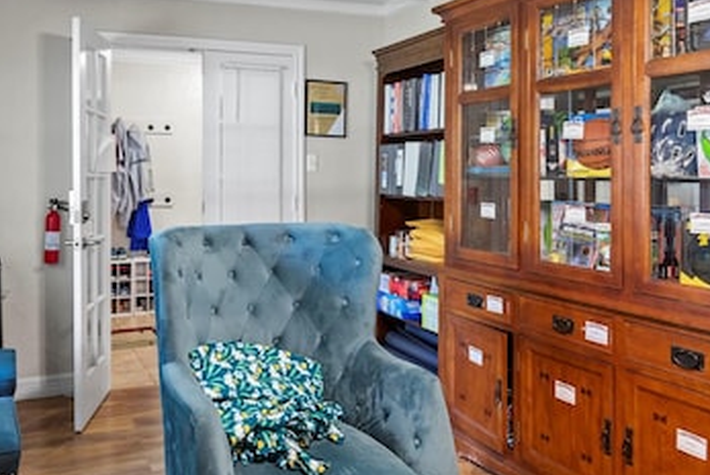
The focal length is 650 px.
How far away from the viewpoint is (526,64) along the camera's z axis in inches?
104

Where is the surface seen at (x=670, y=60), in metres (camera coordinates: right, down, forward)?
(0.97, -0.56, 2.17)

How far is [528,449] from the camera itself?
2.74 meters

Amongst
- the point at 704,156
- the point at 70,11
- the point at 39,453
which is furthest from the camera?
the point at 70,11

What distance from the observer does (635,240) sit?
2.31m

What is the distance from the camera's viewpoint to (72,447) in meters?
2.95

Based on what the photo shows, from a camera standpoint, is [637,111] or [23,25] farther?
[23,25]

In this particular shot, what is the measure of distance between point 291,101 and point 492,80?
1636 millimetres

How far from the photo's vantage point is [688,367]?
216cm

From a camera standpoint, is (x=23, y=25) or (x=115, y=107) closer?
(x=23, y=25)

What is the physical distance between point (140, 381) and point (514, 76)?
108 inches

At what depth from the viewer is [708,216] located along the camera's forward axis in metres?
2.16

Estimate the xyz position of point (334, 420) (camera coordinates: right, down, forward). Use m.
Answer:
(-0.07, 0.56, 2.06)

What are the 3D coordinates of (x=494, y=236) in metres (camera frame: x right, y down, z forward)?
(0.57, -0.01, 2.90)

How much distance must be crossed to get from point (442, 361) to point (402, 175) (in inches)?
42.9

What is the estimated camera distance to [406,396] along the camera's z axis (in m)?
1.97

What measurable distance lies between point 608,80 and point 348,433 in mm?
1477

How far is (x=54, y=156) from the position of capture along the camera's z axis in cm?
345

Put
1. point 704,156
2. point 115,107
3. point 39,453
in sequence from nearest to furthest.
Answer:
point 704,156 → point 39,453 → point 115,107

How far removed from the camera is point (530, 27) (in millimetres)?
2625

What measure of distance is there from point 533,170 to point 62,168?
248cm

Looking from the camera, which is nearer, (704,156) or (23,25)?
(704,156)

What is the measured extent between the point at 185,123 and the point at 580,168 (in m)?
3.87
